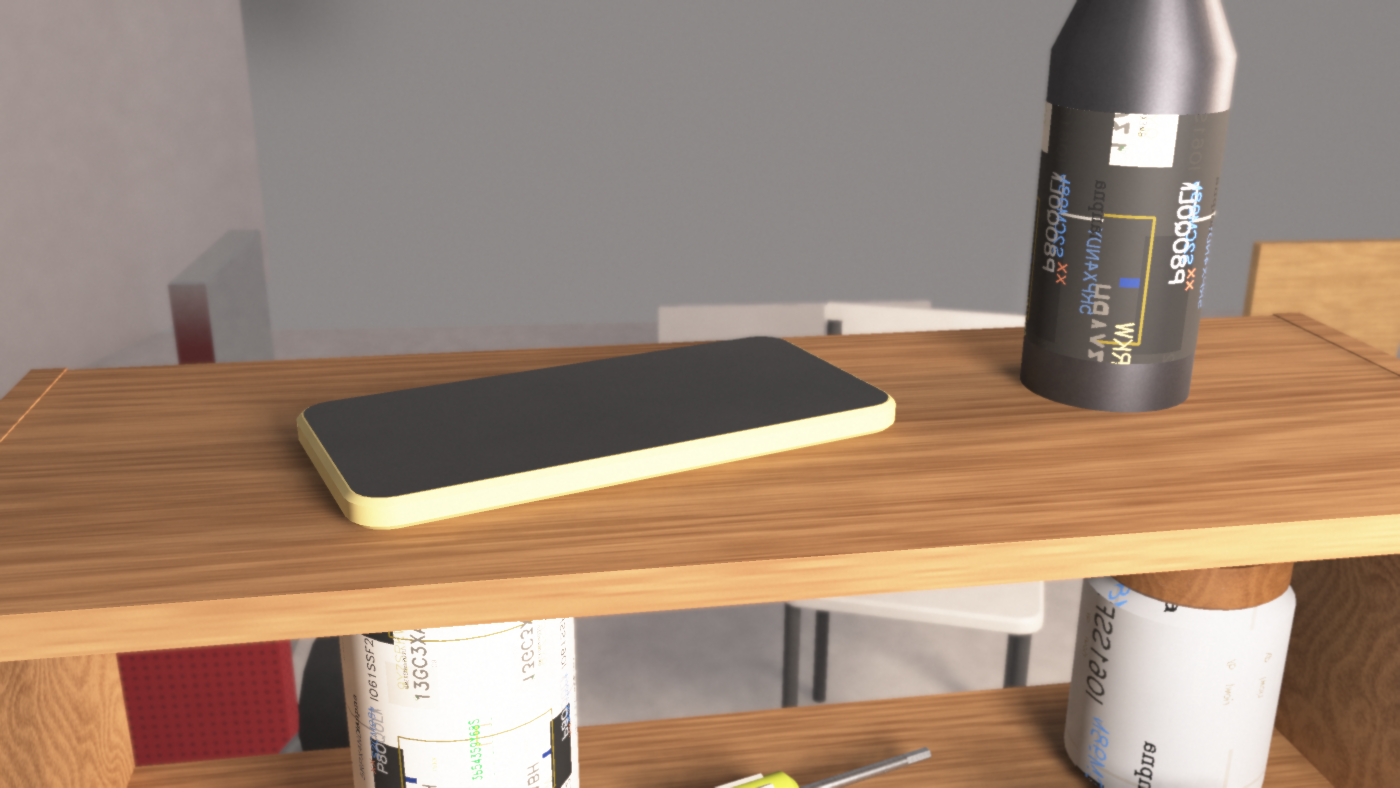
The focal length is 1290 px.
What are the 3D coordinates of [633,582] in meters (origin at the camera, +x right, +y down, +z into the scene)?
(-0.015, 0.042, 0.287)

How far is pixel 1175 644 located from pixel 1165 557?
0.395 ft

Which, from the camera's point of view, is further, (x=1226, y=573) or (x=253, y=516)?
(x=1226, y=573)

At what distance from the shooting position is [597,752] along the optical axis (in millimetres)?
472

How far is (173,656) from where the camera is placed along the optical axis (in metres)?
2.23

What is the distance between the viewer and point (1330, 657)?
0.45 m

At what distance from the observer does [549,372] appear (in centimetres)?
38.6

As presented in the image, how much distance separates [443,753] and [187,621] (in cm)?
9.8

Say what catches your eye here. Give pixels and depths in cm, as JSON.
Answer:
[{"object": "phone", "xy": [579, 428], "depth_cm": 34.3}]

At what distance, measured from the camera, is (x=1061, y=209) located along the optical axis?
14.65 inches

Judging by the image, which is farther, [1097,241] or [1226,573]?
[1226,573]

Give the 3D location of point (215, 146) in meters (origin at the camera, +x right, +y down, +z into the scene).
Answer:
(-1.996, -1.020, 5.330)

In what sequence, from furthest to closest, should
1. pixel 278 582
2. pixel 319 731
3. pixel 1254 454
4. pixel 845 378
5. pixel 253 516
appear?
pixel 319 731, pixel 845 378, pixel 1254 454, pixel 253 516, pixel 278 582

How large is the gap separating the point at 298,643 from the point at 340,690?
236.0cm

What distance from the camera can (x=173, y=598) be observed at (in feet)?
0.89

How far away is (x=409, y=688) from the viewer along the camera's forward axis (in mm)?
342

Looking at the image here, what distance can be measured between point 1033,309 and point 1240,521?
0.336ft

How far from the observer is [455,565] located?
0.29 m
